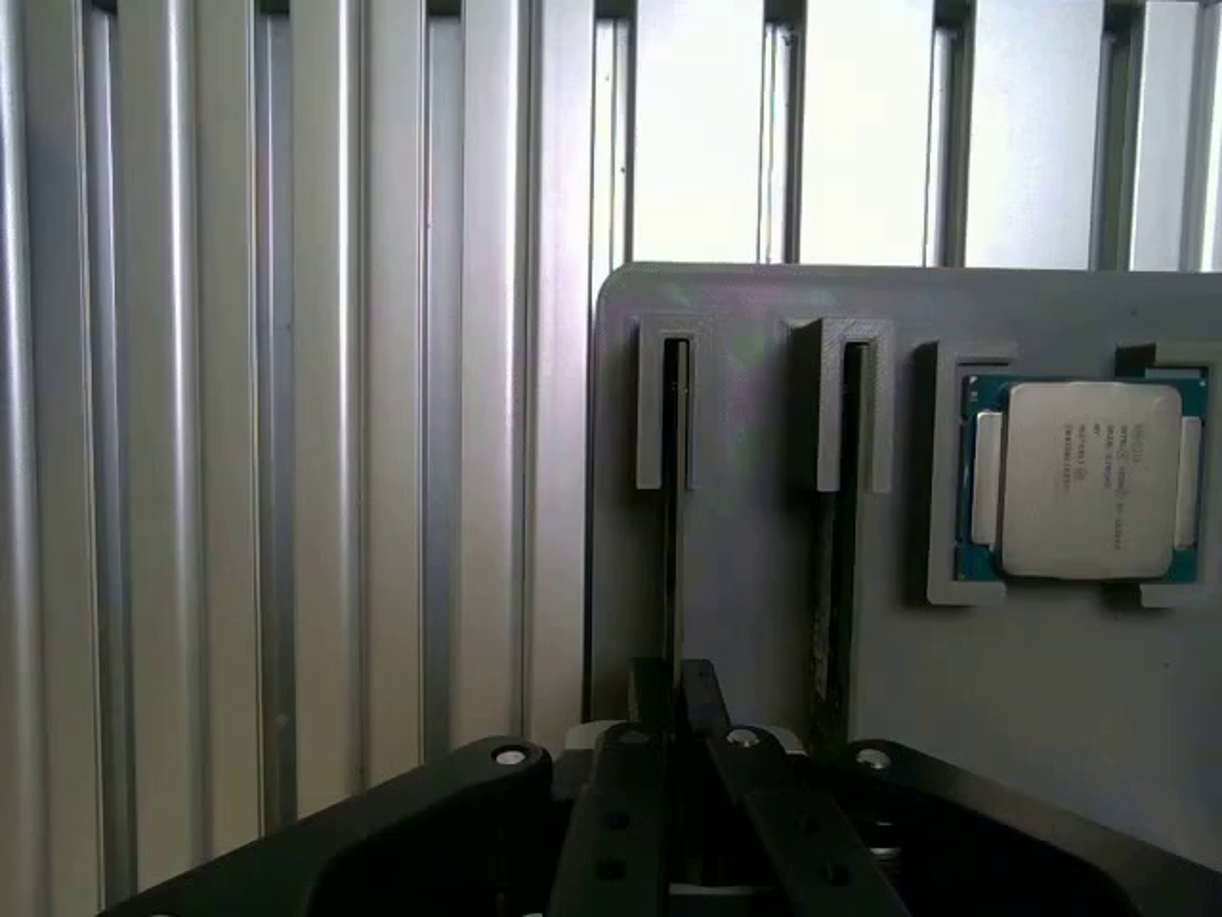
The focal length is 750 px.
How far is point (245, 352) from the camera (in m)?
0.180
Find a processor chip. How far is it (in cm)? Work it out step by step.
Pixel: (1093, 447)
Opposite edges: (1085, 577), (1094, 382)
Size in pixels = √((1094 - 1085)² + (577 - 382)²) = 195 px
True size ≈ 4.2 cm
Depth = focal length × true size / size in pixels = 750 × 4.2 / 195 = 16.2 cm
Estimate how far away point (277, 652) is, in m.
0.185
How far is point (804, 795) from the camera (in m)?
0.089
